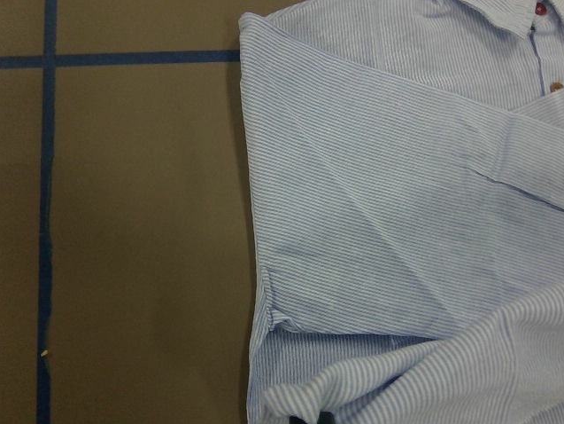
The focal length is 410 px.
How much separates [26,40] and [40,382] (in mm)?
258

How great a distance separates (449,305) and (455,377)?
92mm

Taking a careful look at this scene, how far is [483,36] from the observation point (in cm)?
33.0

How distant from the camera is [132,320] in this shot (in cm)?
30.0

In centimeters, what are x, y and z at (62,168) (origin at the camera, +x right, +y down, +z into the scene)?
(-16.6, -3.3, 31.1)

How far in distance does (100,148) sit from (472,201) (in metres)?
0.287

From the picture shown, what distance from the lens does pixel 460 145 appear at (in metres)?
0.320

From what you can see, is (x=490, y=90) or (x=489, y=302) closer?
(x=489, y=302)

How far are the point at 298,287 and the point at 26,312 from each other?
198mm

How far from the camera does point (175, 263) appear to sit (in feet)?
1.001

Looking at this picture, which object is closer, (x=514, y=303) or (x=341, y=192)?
(x=514, y=303)

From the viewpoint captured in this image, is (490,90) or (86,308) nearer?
(86,308)

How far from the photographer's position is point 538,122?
0.325 meters

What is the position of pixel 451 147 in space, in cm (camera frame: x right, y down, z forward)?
(13.1, -5.0, 32.0)

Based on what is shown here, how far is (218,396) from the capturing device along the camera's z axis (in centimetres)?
29.4

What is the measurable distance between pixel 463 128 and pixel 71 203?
0.305 m

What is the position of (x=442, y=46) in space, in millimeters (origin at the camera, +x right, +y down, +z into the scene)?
(128, -132, 330)

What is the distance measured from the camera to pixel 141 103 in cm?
31.8

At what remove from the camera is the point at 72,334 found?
0.298 m

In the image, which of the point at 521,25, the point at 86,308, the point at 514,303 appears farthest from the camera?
the point at 521,25

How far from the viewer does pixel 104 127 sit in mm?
315

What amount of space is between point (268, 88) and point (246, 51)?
1.20 inches

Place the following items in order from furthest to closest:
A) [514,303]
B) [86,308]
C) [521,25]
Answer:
[521,25]
[86,308]
[514,303]
